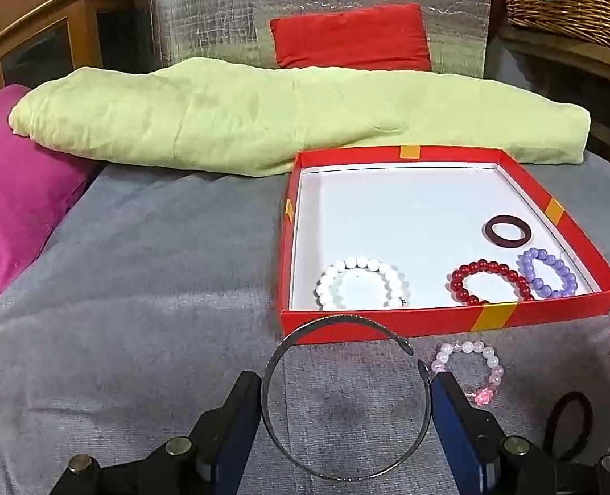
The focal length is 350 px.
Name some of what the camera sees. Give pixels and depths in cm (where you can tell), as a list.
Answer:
- black hair tie (569, 425)
- purple bead bracelet (549, 271)
- silver open bangle (344, 405)
- grey tablecloth (116, 297): 27.1 cm
- wicker basket (583, 1)
- red box lid (458, 323): 20.1 cm

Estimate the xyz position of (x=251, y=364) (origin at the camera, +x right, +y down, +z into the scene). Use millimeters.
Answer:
(-35, 72, 210)

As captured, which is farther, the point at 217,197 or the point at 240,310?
the point at 217,197

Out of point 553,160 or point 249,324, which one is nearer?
point 249,324

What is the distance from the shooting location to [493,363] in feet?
0.597

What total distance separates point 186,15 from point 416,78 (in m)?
0.711

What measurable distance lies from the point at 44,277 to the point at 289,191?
0.282 metres

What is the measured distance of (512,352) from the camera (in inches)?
7.45

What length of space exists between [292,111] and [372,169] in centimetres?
12.7

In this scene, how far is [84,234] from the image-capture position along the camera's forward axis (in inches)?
14.09

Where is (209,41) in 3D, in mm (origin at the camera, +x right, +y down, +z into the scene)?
(-286, -593, 851)

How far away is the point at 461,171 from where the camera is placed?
392mm

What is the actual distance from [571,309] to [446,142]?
289 mm

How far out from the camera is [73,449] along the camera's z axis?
0.521 ft

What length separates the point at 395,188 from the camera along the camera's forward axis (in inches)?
14.45

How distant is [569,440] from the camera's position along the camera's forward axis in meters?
0.133

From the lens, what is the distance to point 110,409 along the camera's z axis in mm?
184

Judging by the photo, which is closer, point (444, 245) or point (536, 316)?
point (536, 316)
